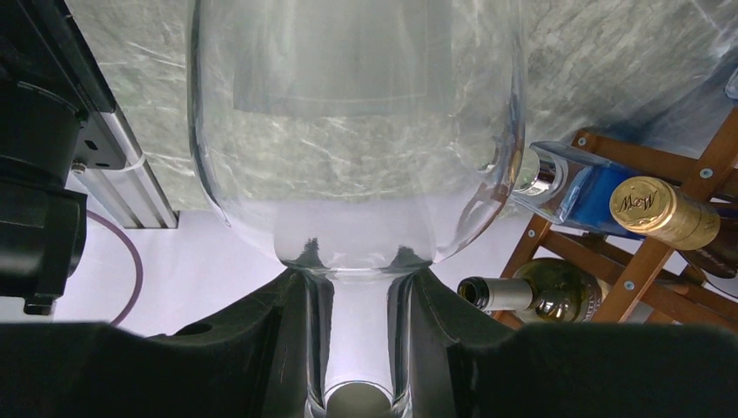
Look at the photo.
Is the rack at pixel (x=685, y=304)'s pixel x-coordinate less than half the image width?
No.
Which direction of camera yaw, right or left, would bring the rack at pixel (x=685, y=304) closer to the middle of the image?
Right.
